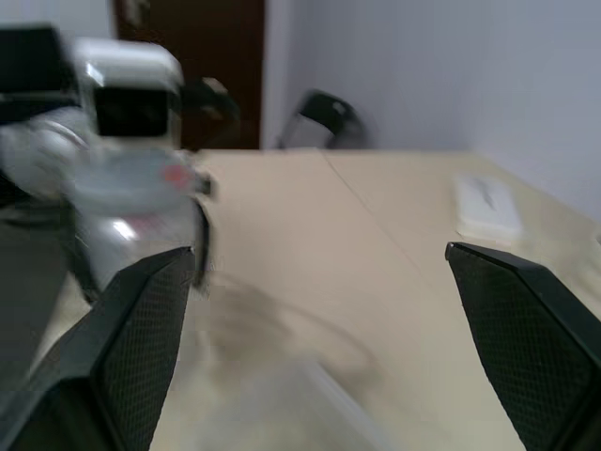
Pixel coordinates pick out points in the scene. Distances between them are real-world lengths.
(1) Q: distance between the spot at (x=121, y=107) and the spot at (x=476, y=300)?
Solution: 18.0 cm
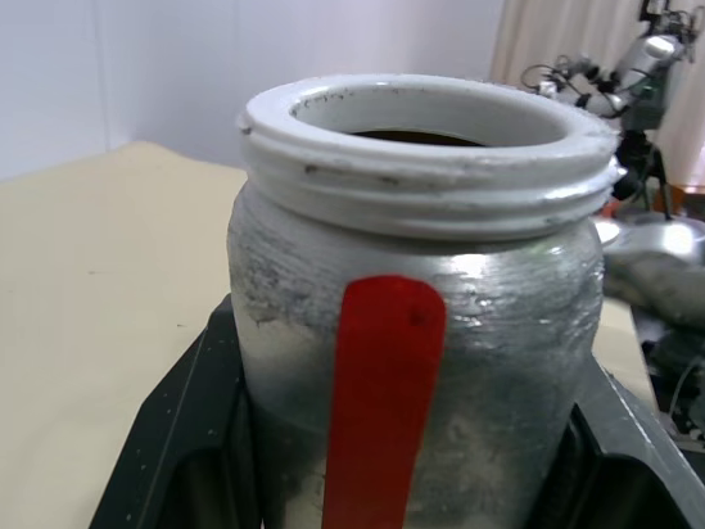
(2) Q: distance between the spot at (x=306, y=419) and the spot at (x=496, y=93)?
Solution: 4.8 cm
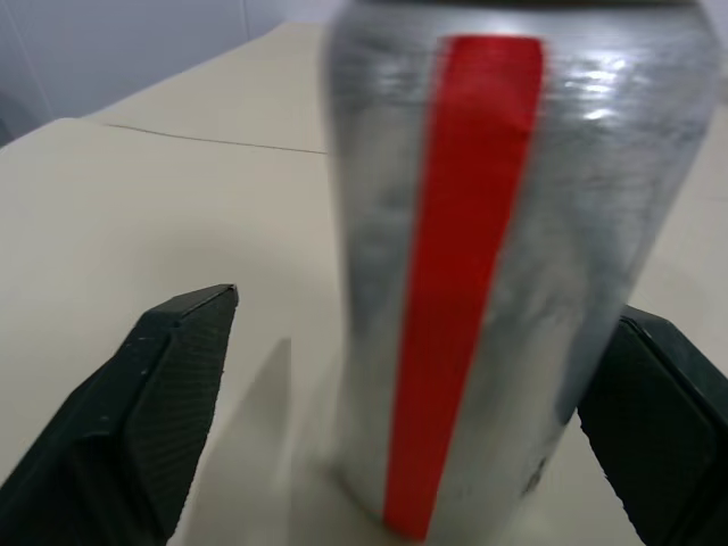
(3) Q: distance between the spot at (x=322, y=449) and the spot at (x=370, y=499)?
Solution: 2.4 cm
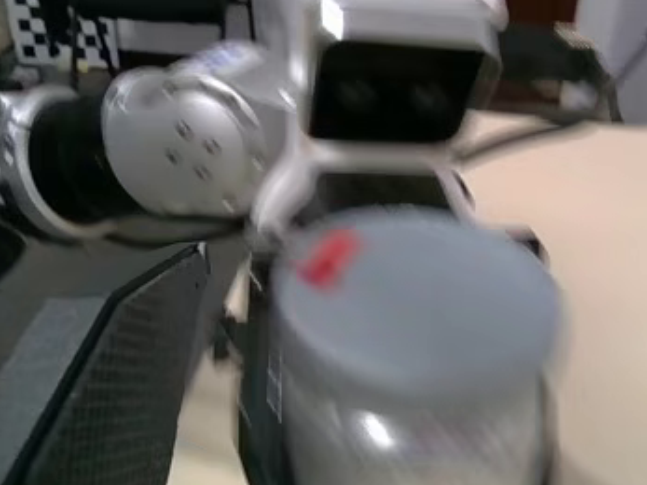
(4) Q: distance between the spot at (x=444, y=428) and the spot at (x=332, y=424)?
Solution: 1.6 cm
